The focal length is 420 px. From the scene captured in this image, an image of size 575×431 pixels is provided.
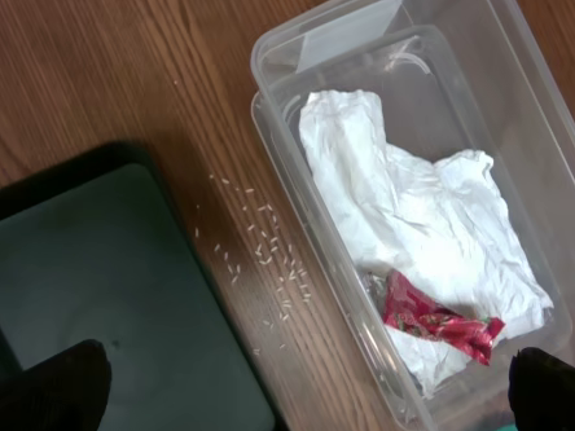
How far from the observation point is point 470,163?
0.356m

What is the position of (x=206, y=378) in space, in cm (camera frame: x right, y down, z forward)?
(-6.5, 13.2, 34.3)

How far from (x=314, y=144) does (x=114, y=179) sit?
0.162 m

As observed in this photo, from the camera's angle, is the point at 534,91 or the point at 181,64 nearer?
the point at 534,91

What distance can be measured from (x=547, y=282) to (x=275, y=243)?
24.9 cm

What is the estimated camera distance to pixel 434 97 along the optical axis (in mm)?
374

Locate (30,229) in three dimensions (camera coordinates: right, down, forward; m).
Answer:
(-0.198, 0.011, 0.335)

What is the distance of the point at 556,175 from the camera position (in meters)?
0.305

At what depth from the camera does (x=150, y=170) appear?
0.346 meters

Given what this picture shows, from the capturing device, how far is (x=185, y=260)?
346 mm

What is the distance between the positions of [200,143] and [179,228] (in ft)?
0.238

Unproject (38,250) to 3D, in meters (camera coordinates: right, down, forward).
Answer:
(-0.192, 0.027, 0.335)

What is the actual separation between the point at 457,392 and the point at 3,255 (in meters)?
0.389

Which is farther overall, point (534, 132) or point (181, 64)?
point (181, 64)

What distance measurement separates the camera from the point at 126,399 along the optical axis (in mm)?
337

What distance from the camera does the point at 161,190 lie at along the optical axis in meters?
0.346

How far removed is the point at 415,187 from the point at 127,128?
9.47 inches

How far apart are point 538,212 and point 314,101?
21.6 centimetres

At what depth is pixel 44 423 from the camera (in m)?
0.076

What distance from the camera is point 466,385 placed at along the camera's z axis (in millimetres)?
361

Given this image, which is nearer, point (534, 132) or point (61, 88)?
point (534, 132)
